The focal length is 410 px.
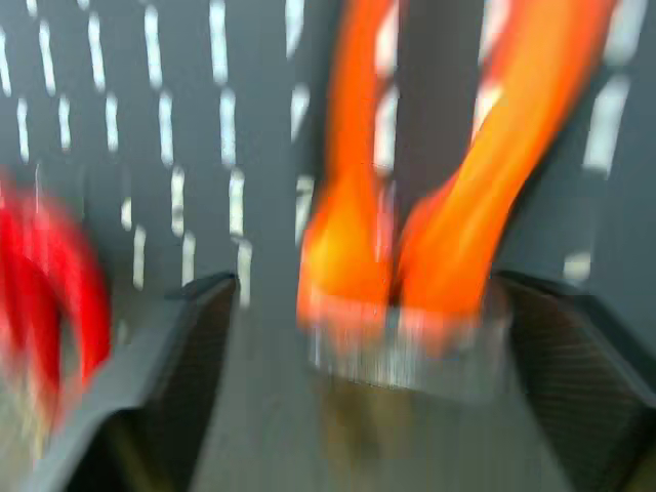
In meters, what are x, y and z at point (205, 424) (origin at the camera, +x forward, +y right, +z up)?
(0.078, -0.023, -0.035)

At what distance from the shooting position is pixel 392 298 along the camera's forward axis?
0.330 feet

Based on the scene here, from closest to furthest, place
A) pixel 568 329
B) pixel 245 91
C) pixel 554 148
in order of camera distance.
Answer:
1. pixel 568 329
2. pixel 554 148
3. pixel 245 91

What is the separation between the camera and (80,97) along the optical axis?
138mm

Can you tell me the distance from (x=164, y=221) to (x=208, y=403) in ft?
0.254

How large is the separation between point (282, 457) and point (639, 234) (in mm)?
137

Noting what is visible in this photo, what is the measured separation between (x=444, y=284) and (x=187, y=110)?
0.091 metres

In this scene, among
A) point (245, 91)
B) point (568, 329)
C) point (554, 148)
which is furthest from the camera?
point (245, 91)

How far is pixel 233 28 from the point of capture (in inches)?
4.37

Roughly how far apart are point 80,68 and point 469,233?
13.5 cm

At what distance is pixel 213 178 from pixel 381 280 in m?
0.063

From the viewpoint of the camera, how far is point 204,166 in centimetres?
12.7

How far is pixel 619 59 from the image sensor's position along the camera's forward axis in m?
0.084

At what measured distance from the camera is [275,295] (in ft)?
0.431

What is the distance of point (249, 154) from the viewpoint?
120 mm

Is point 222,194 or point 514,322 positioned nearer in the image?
point 514,322

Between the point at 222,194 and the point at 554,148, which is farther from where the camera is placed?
the point at 222,194

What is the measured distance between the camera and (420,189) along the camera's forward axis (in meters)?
0.103

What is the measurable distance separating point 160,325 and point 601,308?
0.078 metres

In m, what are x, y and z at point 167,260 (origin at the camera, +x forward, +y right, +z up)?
(0.143, -0.055, -0.005)

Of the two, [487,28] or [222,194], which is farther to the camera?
[222,194]

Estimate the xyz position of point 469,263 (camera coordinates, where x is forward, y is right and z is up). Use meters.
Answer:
(0.089, 0.033, -0.004)

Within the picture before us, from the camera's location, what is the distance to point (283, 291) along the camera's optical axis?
12.9 centimetres
